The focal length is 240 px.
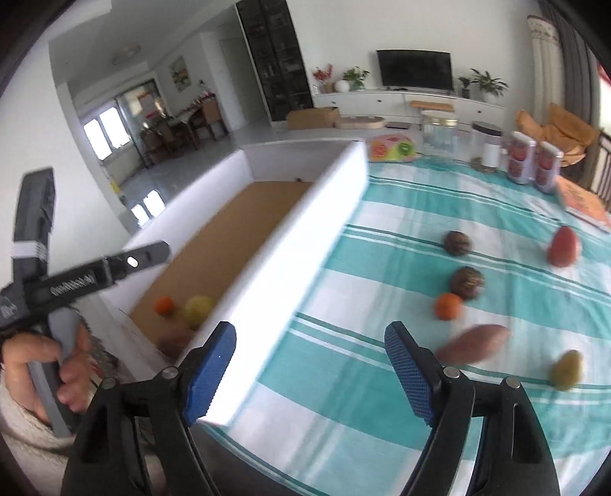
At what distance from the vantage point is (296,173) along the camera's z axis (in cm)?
49.3

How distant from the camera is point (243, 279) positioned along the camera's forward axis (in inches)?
7.94

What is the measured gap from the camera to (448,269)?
0.269 metres

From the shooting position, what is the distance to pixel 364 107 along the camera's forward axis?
2.308 meters

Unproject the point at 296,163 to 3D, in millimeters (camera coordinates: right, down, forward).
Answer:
(-28, -213, 477)

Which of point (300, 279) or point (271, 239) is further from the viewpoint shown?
point (300, 279)

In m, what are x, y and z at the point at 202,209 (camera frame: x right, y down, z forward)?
(-0.228, -0.112, 0.456)

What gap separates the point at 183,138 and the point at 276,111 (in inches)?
72.58

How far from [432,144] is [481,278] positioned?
1.272 feet

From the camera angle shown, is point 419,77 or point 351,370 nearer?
point 351,370

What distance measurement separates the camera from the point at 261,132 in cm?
302.0

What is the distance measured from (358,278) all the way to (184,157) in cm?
423.7

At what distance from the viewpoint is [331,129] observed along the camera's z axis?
2410 mm

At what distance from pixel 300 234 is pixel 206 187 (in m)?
0.312

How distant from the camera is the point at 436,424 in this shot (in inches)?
2.04

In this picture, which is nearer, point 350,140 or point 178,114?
point 350,140

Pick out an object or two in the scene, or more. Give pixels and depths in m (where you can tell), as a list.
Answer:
- box wall (290, 267): 0.254 m
- book (582, 205)
- red fruit (561, 246)
- striped cloth (382, 267): 0.297 m
- sweet potato (473, 344): 0.171 m
- yellow-green fruit (567, 368)

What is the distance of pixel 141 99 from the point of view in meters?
3.116
